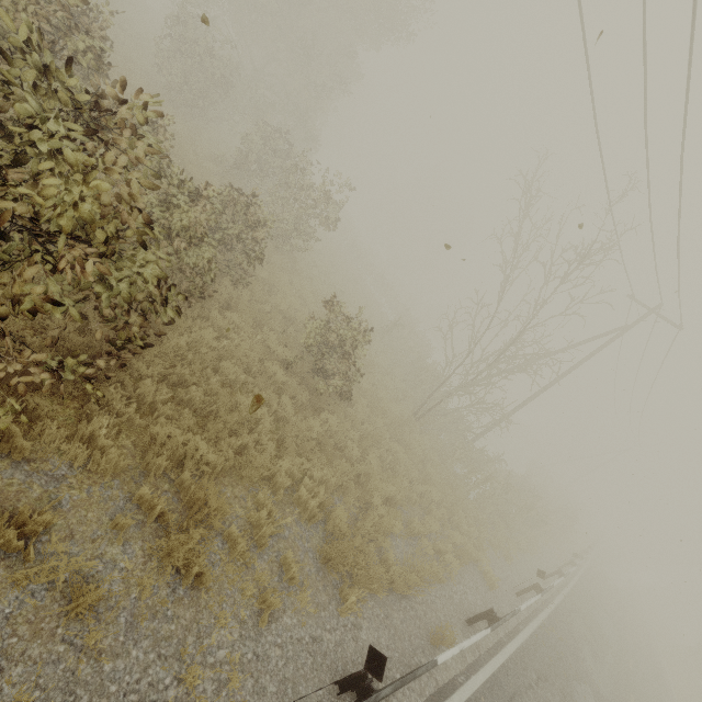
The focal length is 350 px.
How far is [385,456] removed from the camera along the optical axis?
10594mm

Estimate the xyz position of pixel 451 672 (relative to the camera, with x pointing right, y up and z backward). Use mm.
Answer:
(1908, -6119, -6672)

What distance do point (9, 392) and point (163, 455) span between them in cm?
179

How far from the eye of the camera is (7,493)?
337 centimetres

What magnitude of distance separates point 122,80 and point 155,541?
484cm

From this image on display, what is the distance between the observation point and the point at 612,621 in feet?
66.7

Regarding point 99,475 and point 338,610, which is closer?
point 99,475

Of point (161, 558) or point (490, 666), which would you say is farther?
point (490, 666)

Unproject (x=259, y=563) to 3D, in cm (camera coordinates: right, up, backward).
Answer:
(-128, -297, -492)

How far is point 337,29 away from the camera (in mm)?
22875

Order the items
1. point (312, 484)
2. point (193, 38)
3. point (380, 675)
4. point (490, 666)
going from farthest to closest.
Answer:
point (193, 38)
point (490, 666)
point (312, 484)
point (380, 675)

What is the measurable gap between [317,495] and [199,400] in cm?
282

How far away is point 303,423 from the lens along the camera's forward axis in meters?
7.68

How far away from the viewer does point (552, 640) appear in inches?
447

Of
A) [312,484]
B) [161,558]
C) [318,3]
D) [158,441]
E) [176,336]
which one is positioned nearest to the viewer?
[161,558]

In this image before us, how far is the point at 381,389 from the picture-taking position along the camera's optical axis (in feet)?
43.8

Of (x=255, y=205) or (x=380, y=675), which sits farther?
(x=255, y=205)

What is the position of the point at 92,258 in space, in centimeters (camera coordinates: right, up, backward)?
(-233, 84, -317)

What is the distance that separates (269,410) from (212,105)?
18.9m

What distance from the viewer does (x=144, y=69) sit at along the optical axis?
16.4 m

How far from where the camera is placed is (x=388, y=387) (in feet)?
49.4
